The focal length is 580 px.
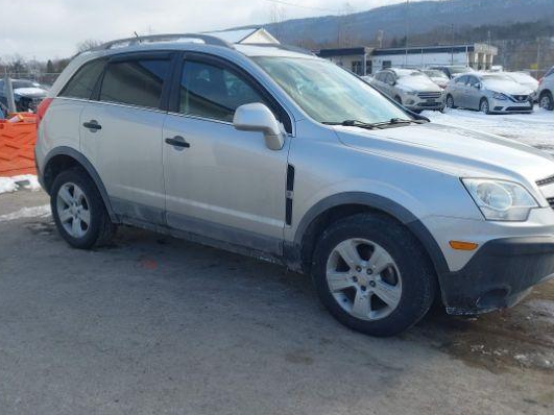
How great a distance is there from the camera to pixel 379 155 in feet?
11.9

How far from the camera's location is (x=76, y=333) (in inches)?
151

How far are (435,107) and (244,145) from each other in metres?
17.9

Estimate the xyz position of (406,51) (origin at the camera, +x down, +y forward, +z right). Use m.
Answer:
(-15.66, 57.72, 13.00)

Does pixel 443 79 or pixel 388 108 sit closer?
pixel 388 108

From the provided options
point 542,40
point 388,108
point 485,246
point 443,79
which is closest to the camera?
point 485,246

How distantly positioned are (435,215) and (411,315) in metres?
0.65

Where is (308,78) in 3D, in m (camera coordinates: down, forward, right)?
(-1.01, 4.53, 0.25)

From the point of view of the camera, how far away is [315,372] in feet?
11.0

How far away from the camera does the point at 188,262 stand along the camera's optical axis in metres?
5.23

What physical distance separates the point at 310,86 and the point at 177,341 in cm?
213

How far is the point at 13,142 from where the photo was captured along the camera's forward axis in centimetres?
874

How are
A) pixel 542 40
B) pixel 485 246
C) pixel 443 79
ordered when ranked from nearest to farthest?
pixel 485 246
pixel 443 79
pixel 542 40

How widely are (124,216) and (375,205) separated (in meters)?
2.50

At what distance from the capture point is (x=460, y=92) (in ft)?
69.4

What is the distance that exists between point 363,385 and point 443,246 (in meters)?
0.92

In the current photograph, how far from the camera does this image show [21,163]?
894cm

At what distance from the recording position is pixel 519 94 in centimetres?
1956

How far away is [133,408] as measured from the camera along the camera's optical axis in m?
3.00

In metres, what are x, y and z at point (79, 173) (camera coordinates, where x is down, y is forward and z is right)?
(-0.32, 5.41, -1.84)

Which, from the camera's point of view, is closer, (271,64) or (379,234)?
(379,234)

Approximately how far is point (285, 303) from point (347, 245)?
2.84 ft

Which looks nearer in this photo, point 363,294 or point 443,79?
point 363,294
